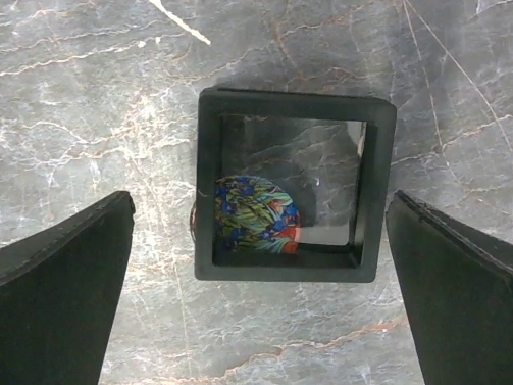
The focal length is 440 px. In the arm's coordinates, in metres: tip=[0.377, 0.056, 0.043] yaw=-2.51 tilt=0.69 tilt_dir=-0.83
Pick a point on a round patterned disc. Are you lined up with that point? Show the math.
Round patterned disc: pixel (255, 214)
Spot straight below the gripper: (264, 182)
Offset right in the image ≈ -0.003 m
Offset up in the image ≈ -0.013 m
Image right, in the arm's axes = (cos(yaw), sin(yaw)) = (cos(-2.51), sin(-2.51)) = (-0.807, -0.590)
Image up, in the arm's axes = (-sin(yaw), cos(yaw)) = (0.590, -0.807)
Move = offset right * image right + offset up * image up = -0.003 * (-0.807, -0.590) + (-0.013) * (0.590, -0.807) = (-0.005, 0.012) m
New position = tip + move = (0.377, 0.056) + (-0.005, 0.012) = (0.372, 0.068) m
Distance to move = sqrt((-0.005)^2 + 0.012^2) = 0.013 m
Lined up (within 0.02 m)? 0.013 < 0.02, so yes
